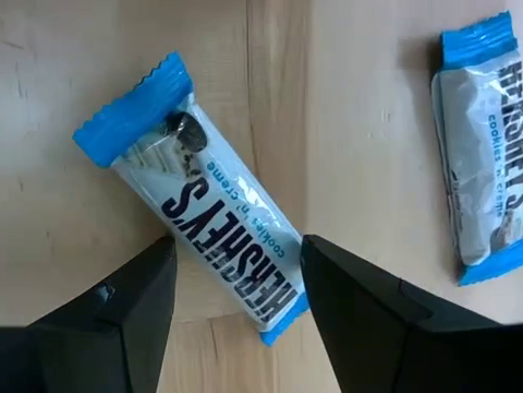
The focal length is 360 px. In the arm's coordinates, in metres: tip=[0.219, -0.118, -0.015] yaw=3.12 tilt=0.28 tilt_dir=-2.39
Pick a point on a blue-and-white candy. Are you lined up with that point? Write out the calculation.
Blue-and-white candy: pixel (205, 235)
Where the gripper would land: (248, 255)
Error right in the image ≈ -0.015 m
Error up in the image ≈ 0.011 m
Image right, in the arm's axes = (cos(yaw), sin(yaw)) = (cos(3.12), sin(3.12)) = (-1.000, 0.022)
Image up, in the arm's axes = (-sin(yaw), cos(yaw)) = (-0.022, -1.000)
Move = error right × image right + error up × image up = -0.015 × (-1.000, 0.022) + 0.011 × (-0.022, -1.000) = (0.015, -0.011) m
Target = tip + move = (0.219, -0.118) + (0.015, -0.011) = (0.234, -0.129) m
Distance to move = √(0.015² + (-0.011)²) = 0.019 m
Lined up (within 0.02 m)? 0.019 < 0.02, so yes
